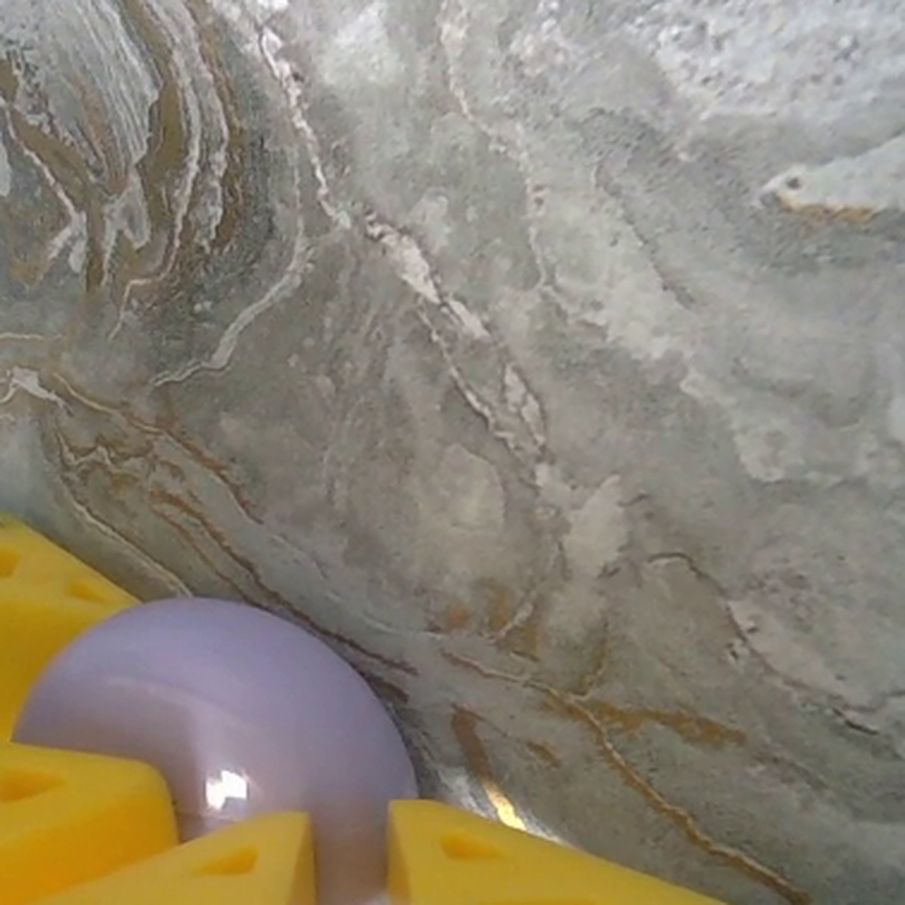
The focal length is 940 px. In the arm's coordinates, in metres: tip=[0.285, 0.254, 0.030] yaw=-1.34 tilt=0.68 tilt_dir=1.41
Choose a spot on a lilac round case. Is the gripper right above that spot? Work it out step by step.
Lilac round case: at (209, 690)
Where the gripper would land: (349, 847)
Offset right in the picture ≈ -0.014 m
Offset up in the picture ≈ 0.016 m
Picture right, in the arm's axes = (cos(yaw), sin(yaw)) = (cos(-1.34), sin(-1.34)) = (0.229, -0.973)
Picture up, in the arm's axes = (-sin(yaw), cos(yaw)) = (0.973, 0.229)
Move = offset right × picture right + offset up × picture up = -0.014 × (0.229, -0.973) + 0.016 × (0.973, 0.229) = (0.012, 0.017) m
Goal = tip + move = (0.285, 0.254) + (0.012, 0.017) = (0.297, 0.271) m
Length of the move = √(0.012² + 0.017²) = 0.021 m
Lined up (within 0.02 m)? 0.021 ≥ 0.02, so no
